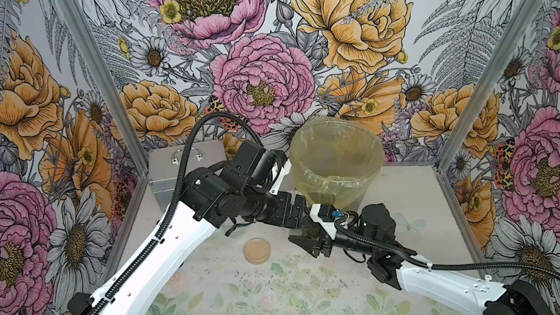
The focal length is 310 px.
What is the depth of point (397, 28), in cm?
88.7
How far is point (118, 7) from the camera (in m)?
0.84
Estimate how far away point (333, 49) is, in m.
0.93
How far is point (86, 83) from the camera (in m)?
0.91
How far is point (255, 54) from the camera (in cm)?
93.6
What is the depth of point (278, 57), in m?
0.95
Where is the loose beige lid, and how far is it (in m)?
(256, 250), 0.996 m
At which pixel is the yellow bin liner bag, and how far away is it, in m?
(335, 159), 1.023 m
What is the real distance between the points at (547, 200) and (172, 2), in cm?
109.8
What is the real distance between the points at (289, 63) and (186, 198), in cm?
67.4
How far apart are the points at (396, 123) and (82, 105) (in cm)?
101.3
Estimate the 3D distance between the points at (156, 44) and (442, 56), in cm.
85.4
